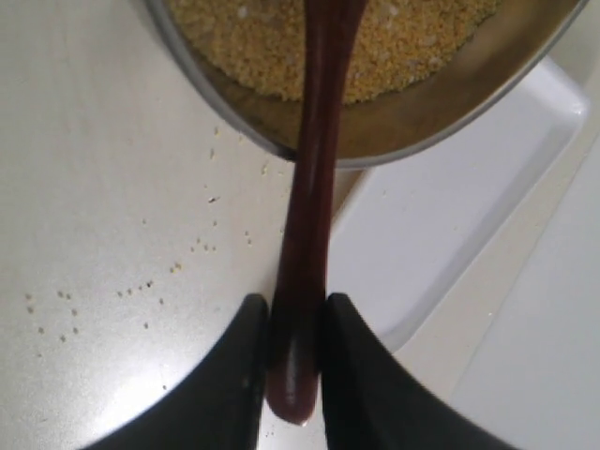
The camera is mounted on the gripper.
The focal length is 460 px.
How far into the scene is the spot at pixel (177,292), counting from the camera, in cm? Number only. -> 21.5
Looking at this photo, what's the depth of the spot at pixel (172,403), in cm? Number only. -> 7.1
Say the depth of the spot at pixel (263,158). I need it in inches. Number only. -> 7.6
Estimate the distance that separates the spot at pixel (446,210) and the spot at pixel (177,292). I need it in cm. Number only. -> 19.0
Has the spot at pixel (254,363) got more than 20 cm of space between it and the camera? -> no
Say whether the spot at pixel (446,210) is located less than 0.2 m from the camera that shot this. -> no
